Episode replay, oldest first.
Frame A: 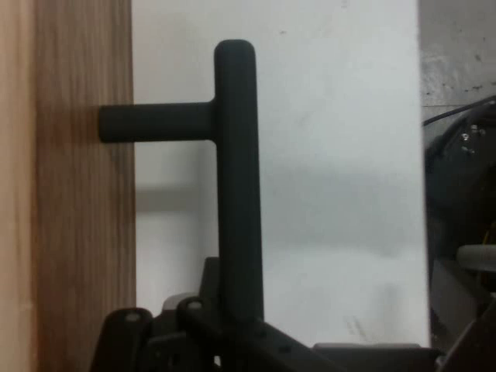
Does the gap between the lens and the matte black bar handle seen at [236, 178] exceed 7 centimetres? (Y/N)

Y

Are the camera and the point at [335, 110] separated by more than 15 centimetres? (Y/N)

Y

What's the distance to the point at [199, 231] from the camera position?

24.0 centimetres

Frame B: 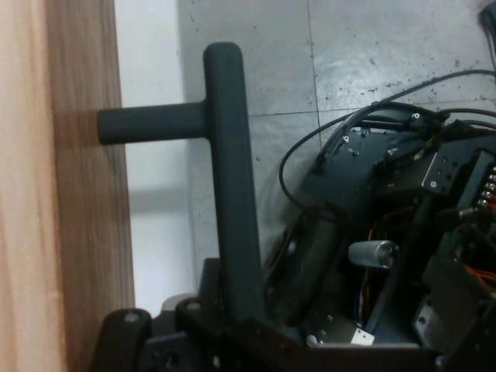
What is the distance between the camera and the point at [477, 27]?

89.8 centimetres

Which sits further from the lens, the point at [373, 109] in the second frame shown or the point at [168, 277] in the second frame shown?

The point at [373, 109] in the second frame shown

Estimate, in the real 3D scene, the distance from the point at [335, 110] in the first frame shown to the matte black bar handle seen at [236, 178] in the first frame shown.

12.9 centimetres

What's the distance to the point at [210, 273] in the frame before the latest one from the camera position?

15.7 centimetres

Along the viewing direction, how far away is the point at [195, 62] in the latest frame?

82.8 centimetres

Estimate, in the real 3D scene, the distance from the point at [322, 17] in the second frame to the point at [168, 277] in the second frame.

73.5 centimetres

